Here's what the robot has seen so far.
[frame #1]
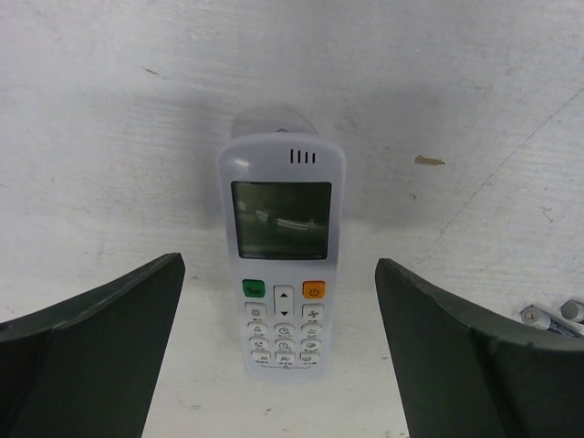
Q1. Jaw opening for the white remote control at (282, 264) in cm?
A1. 4.5 centimeters

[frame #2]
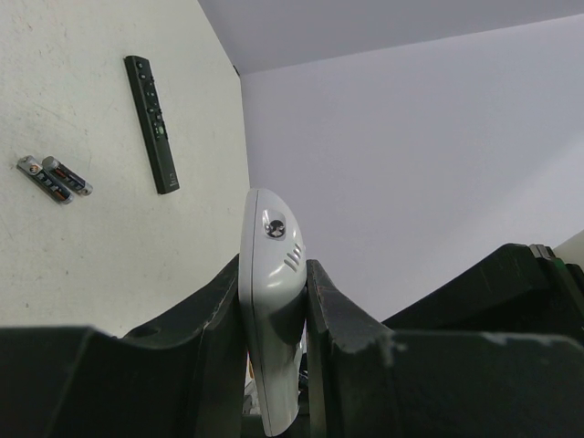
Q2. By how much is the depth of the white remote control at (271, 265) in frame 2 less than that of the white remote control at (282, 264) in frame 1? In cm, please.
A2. 4.7 centimeters

